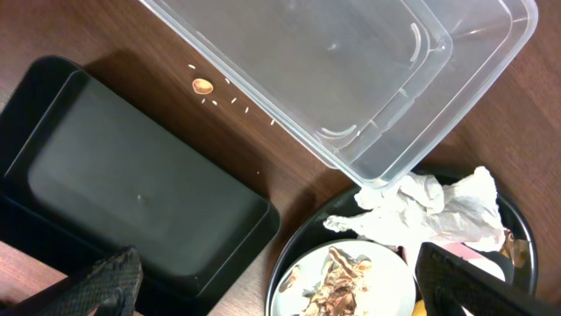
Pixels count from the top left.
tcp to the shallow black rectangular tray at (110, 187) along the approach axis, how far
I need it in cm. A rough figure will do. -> About 20 centimeters
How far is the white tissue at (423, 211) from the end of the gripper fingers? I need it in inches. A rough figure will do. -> About 11 inches
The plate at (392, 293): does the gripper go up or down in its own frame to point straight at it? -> Down
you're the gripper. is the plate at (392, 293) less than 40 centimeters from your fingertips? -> Yes
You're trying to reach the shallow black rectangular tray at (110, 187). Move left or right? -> Left
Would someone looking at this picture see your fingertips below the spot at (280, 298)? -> No
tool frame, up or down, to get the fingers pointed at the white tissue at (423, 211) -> Down
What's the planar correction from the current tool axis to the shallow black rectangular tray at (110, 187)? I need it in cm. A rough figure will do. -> Left 19 centimeters and down 9 centimeters
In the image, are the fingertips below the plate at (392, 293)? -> No
